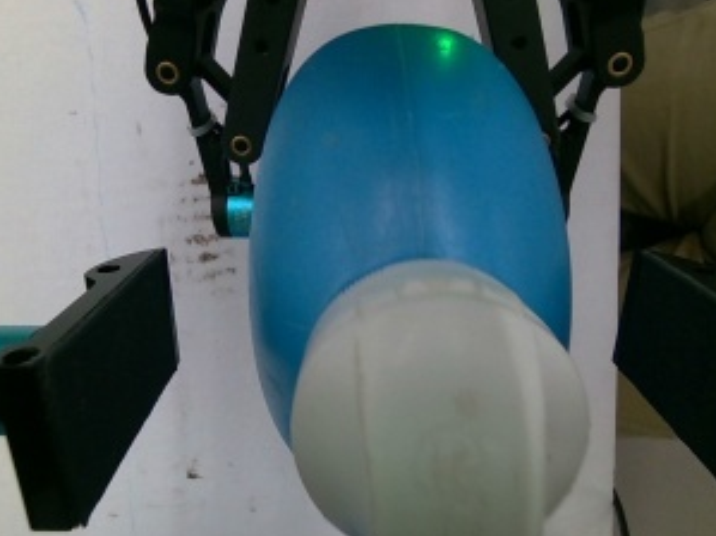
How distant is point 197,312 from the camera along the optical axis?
30.8 centimetres

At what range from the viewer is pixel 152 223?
302mm

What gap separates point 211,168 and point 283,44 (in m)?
0.043

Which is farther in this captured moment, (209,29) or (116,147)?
(116,147)

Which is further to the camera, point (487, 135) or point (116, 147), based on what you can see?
point (116, 147)

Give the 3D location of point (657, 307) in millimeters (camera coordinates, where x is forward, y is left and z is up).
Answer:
(94, -54, -7)

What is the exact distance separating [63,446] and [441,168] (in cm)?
6.4

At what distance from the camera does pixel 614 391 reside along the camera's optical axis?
31.2cm

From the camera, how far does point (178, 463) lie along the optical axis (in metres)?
0.320

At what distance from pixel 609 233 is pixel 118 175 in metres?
0.285

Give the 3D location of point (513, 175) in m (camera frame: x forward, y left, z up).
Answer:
(0.078, -0.023, 0.014)

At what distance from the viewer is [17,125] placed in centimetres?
29.6

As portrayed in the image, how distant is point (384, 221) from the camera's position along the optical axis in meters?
0.074

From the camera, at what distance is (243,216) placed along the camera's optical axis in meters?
0.144

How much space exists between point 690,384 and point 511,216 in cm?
4.3

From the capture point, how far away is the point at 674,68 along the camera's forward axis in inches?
15.86

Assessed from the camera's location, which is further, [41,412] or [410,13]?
[410,13]

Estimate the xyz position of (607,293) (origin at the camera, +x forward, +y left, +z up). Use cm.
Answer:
(30.4, -14.5, -1.5)

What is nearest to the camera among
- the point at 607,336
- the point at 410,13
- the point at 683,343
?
the point at 683,343

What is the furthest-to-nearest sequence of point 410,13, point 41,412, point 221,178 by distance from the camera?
1. point 410,13
2. point 221,178
3. point 41,412

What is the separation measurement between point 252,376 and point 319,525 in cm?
10.4

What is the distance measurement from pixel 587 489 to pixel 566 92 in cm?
23.6

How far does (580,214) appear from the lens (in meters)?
0.299
